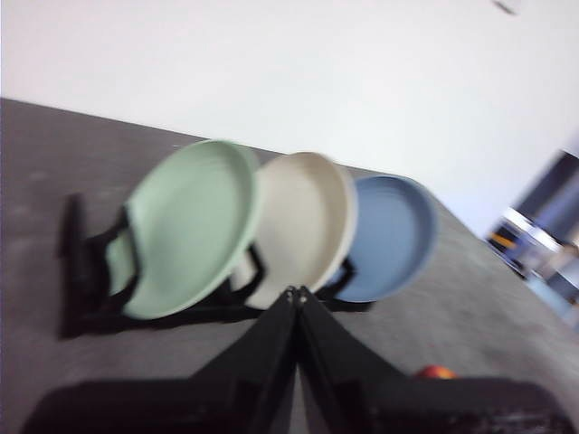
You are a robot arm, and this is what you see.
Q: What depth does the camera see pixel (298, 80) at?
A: The camera is 32.0 in from pixel (298, 80).
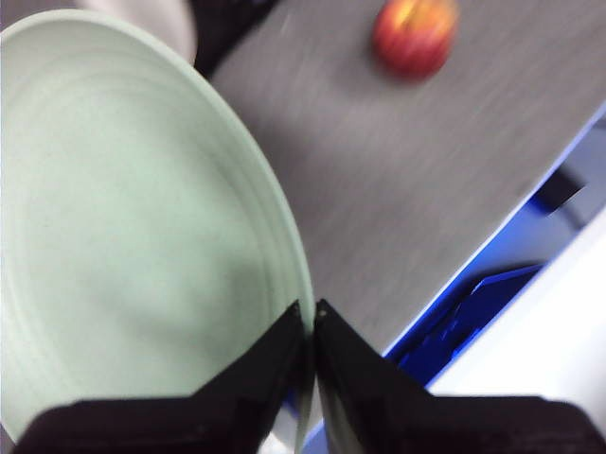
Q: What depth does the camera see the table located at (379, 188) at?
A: The camera is 16.3 in from the table located at (379, 188).
